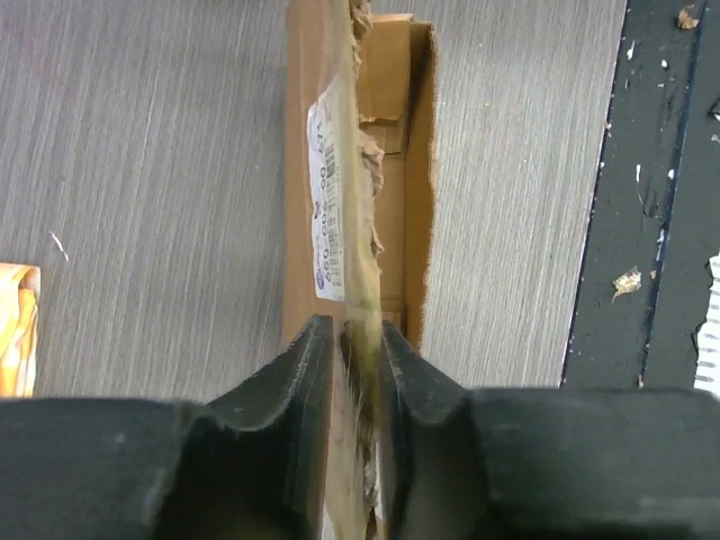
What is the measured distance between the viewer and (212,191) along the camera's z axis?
31.3cm

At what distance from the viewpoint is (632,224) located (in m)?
0.34

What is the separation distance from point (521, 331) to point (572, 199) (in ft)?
0.35

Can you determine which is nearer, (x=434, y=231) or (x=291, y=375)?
(x=291, y=375)

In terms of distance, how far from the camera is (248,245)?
0.31 metres

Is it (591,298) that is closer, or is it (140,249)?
(140,249)

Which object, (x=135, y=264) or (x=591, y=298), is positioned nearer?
(x=135, y=264)

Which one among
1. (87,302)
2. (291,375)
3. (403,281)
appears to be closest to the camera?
(291,375)

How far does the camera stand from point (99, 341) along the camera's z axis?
30.5cm

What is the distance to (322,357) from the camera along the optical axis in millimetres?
108

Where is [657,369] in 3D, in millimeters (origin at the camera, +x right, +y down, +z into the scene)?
(226, 74, 334)

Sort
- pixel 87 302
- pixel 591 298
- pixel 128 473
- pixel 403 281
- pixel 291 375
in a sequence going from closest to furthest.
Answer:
1. pixel 128 473
2. pixel 291 375
3. pixel 403 281
4. pixel 87 302
5. pixel 591 298

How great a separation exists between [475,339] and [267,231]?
171 millimetres

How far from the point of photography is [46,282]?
303 millimetres

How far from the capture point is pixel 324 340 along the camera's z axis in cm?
12.0

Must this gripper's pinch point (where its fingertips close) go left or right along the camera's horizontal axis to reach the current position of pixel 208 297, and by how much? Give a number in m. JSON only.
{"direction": "left", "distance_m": 0.104}

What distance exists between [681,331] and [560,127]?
0.596 ft

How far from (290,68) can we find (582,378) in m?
0.31

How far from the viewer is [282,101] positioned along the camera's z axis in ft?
1.04

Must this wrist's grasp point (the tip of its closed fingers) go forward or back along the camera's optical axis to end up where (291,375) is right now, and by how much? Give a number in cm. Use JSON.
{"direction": "back", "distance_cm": 5.7}

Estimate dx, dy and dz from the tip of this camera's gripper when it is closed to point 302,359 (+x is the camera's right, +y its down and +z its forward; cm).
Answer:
(-1.0, 0.2, -4.7)

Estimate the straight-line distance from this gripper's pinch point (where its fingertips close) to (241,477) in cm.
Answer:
10.8

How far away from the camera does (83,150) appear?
30.6cm

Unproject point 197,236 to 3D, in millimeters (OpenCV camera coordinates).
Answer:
(-116, -25, 312)

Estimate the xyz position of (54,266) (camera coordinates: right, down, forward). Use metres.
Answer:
(-0.213, -0.004, 0.304)

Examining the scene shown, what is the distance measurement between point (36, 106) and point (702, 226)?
499 mm

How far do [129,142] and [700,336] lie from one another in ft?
1.47
